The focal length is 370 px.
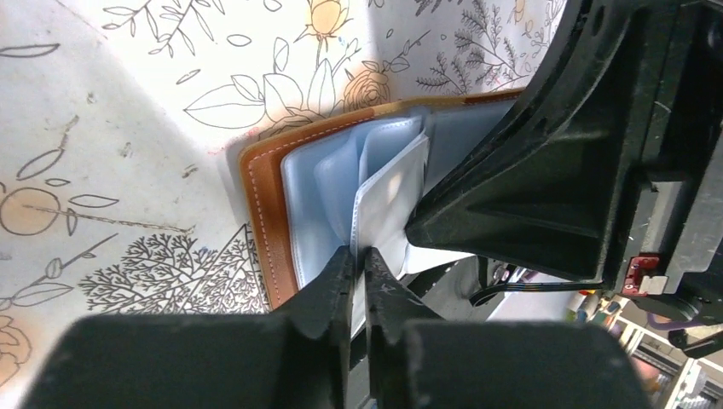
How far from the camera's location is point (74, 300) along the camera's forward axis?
104mm

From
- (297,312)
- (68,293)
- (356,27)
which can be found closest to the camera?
(297,312)

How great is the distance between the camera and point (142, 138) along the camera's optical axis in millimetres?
101

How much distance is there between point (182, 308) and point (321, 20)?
11.1 cm

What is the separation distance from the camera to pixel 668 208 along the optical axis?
0.11 m

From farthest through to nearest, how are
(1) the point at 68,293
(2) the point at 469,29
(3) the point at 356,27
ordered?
(2) the point at 469,29 > (3) the point at 356,27 > (1) the point at 68,293

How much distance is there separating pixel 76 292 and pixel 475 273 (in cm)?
26.2

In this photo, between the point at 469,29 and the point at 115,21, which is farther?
the point at 469,29

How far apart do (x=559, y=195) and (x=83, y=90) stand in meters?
0.15

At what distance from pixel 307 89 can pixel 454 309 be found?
0.739ft

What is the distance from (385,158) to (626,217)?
0.277 feet

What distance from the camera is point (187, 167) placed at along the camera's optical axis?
0.11 m

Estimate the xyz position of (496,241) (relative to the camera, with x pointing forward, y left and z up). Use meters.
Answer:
(0.157, -0.057, -0.014)

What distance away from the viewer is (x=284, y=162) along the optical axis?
4.89 inches

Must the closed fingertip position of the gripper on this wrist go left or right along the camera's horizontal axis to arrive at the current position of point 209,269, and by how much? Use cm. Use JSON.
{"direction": "left", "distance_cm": 5.3}

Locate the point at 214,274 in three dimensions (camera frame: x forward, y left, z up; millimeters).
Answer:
(133, 54, -24)

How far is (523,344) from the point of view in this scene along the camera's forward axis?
0.03m

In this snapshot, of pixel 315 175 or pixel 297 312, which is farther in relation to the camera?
pixel 315 175

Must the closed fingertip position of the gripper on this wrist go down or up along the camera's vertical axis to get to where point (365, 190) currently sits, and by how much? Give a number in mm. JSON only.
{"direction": "up", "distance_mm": 25}

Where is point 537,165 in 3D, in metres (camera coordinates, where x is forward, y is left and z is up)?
(0.129, -0.062, 0.015)

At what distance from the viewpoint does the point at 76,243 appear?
0.10 m

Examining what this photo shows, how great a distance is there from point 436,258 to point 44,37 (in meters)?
0.17

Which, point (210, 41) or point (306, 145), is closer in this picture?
point (210, 41)

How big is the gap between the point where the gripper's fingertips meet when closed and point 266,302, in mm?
45

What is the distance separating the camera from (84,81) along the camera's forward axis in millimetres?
88

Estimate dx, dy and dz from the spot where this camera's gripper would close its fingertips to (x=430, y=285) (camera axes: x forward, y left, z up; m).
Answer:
(0.105, -0.049, -0.035)

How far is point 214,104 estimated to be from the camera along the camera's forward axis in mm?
111
